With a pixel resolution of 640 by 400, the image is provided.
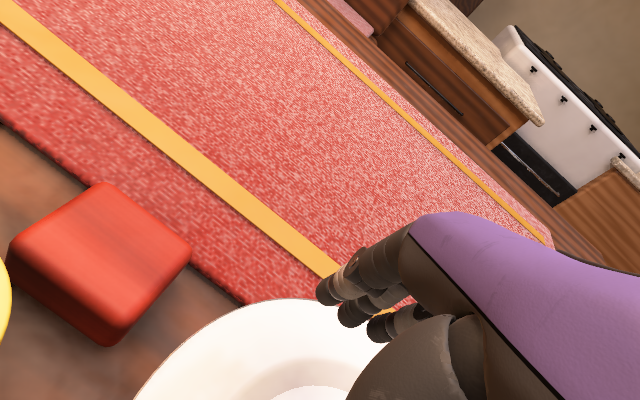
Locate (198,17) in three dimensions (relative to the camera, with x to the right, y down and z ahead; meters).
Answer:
(-0.150, -0.225, 0.496)

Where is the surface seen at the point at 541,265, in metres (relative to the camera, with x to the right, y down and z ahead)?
(0.042, 0.012, 0.076)

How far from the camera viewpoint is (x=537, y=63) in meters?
2.074

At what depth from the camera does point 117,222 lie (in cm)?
23.7

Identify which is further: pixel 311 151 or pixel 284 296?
pixel 311 151

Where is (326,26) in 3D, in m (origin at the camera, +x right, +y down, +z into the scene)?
(0.013, -0.339, 0.787)

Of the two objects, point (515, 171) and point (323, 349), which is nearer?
point (323, 349)

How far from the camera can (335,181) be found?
0.461 m

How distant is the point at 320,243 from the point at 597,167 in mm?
2438

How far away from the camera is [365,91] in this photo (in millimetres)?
682

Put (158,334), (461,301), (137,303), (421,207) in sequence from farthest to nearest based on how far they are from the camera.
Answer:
(421,207) > (158,334) > (137,303) > (461,301)

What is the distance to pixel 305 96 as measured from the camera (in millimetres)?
541

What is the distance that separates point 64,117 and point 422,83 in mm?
1700

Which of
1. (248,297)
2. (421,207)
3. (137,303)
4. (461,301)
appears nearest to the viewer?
(461,301)

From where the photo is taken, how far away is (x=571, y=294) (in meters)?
0.064

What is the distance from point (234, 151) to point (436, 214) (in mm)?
293

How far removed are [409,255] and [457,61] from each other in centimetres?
180.7

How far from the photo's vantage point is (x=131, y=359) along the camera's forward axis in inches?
9.27

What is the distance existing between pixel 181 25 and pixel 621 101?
4.000 m

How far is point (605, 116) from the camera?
7.285 feet

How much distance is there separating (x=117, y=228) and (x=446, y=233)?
0.653ft

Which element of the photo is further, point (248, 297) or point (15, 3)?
point (15, 3)

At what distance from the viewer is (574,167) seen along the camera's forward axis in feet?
7.502
